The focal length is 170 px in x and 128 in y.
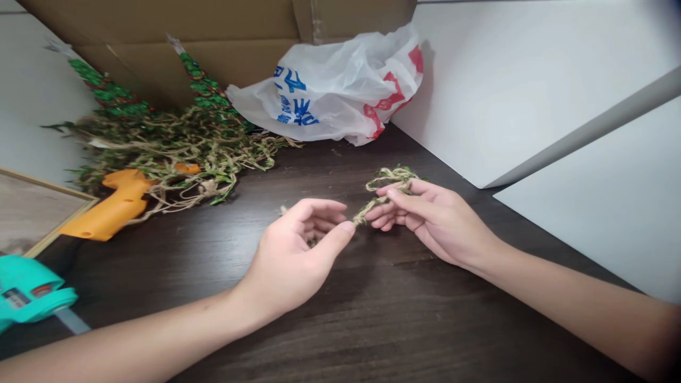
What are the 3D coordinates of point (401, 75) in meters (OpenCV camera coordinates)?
(0.103, -0.234, 0.257)

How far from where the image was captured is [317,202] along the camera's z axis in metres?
0.175

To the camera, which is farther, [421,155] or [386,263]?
[421,155]

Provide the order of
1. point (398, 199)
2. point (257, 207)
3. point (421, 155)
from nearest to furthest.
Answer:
point (398, 199), point (257, 207), point (421, 155)

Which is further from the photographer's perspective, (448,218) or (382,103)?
(382,103)

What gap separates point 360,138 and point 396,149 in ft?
0.274

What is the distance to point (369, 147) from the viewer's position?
1.192 feet

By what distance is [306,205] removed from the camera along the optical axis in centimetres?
16.6

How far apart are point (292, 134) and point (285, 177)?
4.86 inches

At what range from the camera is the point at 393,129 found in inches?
16.36

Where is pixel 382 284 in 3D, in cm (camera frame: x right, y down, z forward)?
(5.2, 13.0, 18.2)

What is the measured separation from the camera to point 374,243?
0.701ft

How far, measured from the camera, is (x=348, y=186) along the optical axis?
281 millimetres

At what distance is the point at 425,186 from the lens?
19.4 cm

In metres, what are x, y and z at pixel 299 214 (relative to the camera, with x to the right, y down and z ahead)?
(-0.033, 0.027, 0.158)

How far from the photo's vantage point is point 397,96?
0.252m

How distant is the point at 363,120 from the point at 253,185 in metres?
0.248

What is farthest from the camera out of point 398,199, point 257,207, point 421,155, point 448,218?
point 421,155

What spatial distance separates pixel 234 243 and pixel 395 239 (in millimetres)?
209

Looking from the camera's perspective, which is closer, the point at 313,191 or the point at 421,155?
the point at 313,191

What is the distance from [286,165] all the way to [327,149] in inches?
3.88

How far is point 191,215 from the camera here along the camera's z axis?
25.3cm

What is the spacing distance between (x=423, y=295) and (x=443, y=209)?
0.122m
